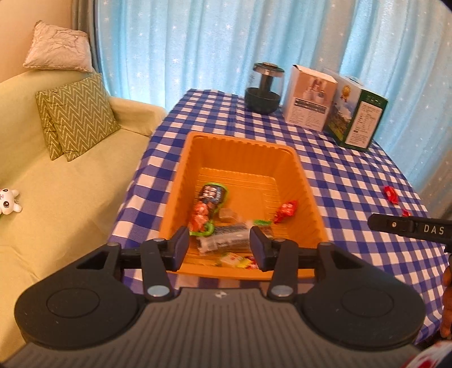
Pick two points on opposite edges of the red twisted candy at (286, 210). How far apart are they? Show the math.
Actual span ≈ 4.3 cm
Edges: (274, 217), (297, 205)
Span in the image = √((297 − 274)² + (217 − 205)²) = 26 px
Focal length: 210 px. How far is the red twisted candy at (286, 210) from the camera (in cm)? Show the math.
Distance from the camera = focal length × actual span / span in the image = 210 × 4.3 / 26 = 34.7 cm
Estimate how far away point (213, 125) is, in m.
0.57
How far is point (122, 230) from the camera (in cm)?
29.1
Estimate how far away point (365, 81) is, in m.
0.69
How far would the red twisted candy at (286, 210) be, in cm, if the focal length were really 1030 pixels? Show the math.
Distance from the camera = focal length × actual span / span in the image = 1030 × 4.3 / 26 = 170.3 cm
